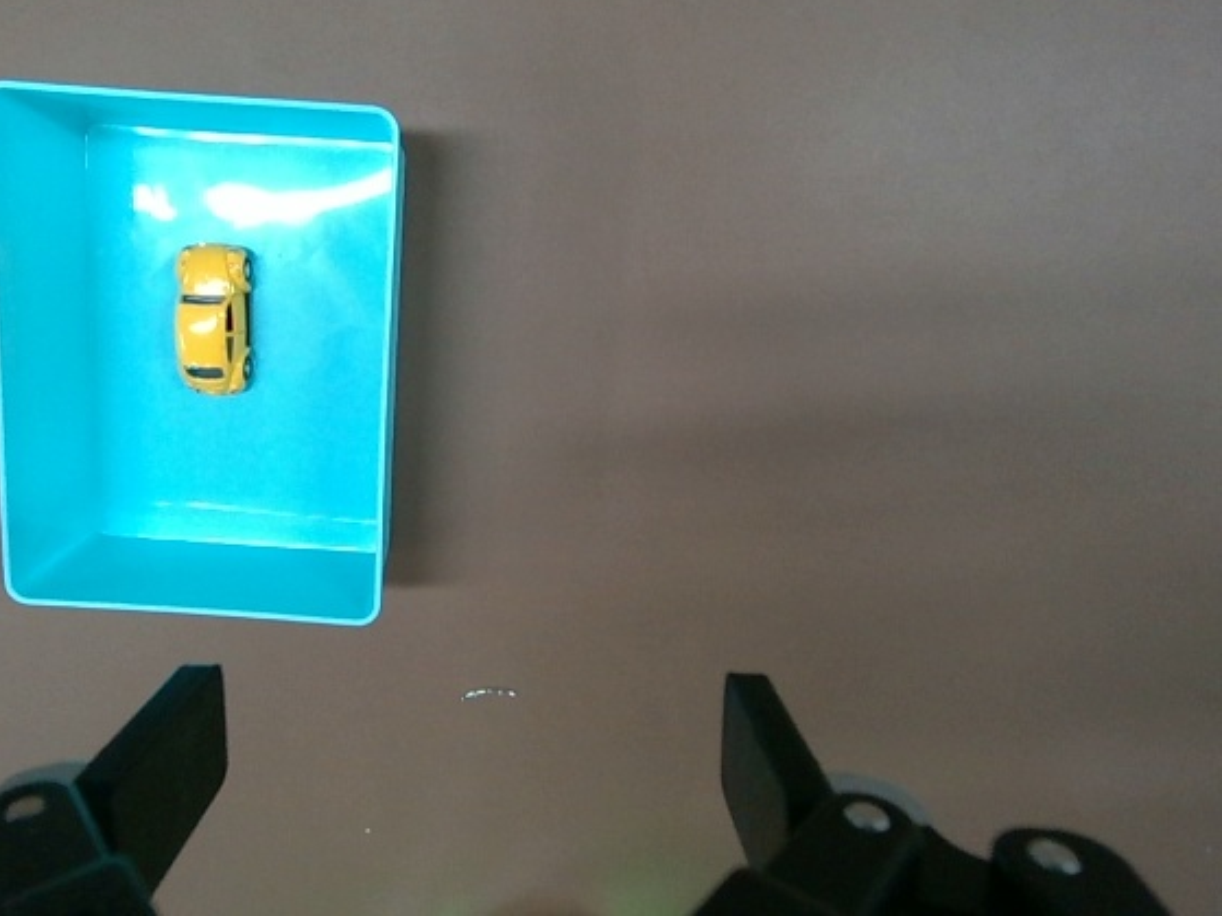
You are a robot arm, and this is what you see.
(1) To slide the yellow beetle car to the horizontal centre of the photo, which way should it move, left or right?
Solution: Right.
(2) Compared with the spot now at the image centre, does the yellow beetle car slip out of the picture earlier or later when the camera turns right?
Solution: Earlier.
